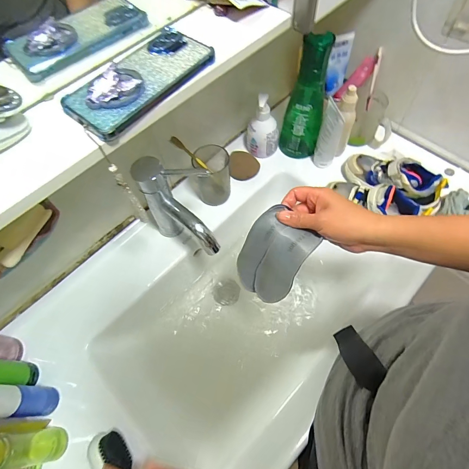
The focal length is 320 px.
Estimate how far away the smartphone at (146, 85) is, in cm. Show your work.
Opposite edges: (81, 125), (191, 38)
Physical size parallel to the image plane ≈ 15.2 cm
Apparent size = sqrt((191 - 81)^2 + (125 - 38)^2) = 140 px
Distance from the camera = focal length * physical size / apparent size = 320 * 15.2 / 140 = 34.7 cm
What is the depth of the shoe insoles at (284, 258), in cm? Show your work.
Opposite edges: (286, 207), (239, 280)
Physical size parallel to the image plane ≈ 12.9 cm
Apparent size = sqrt((286 - 239)^2 + (280 - 207)^2) = 87 px
Distance from the camera = focal length * physical size / apparent size = 320 * 12.9 / 87 = 47.4 cm
